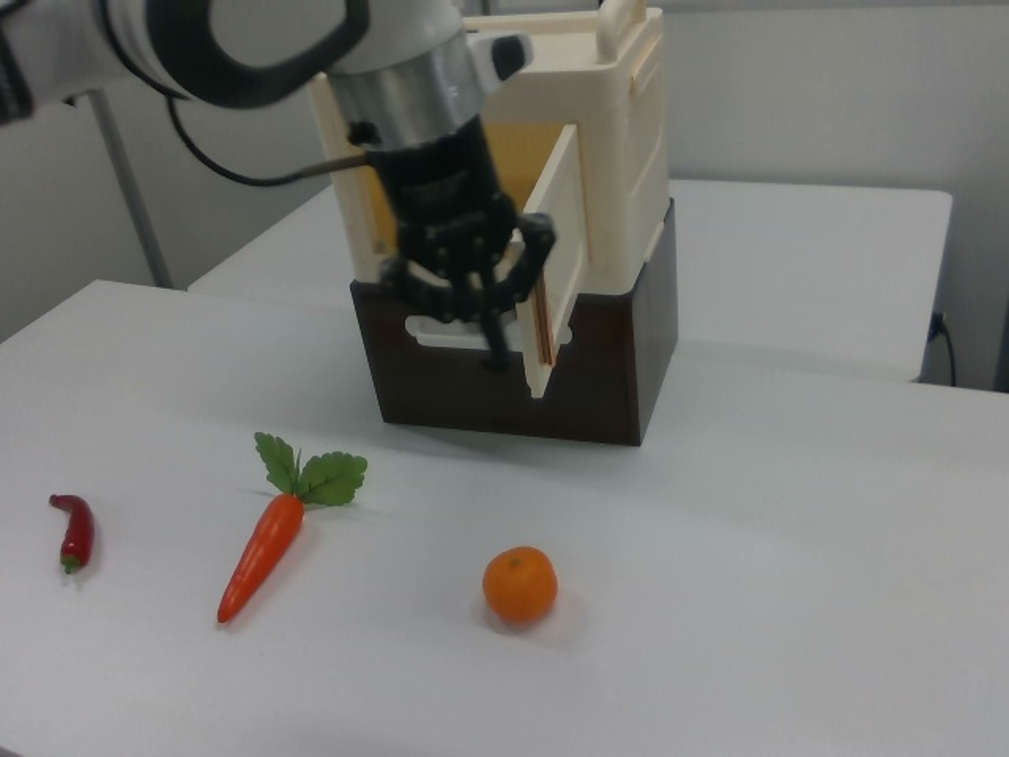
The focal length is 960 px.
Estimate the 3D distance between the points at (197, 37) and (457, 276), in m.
0.233
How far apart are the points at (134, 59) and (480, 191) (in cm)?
21.0
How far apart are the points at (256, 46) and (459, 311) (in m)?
0.244
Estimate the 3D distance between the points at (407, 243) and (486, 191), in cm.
6.7
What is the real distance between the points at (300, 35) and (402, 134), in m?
0.092
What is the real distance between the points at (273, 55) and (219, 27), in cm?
2.9
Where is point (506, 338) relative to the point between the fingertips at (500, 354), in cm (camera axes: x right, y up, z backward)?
0.5, 1.1, 1.5
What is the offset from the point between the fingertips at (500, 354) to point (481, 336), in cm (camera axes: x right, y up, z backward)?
-1.3, 1.2, 1.8
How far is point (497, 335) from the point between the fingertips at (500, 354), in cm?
2.6
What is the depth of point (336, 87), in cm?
56.0
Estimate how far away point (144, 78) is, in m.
0.560
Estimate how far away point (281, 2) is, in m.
0.474
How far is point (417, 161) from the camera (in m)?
0.575
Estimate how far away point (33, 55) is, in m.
0.531
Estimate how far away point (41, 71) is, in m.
0.536
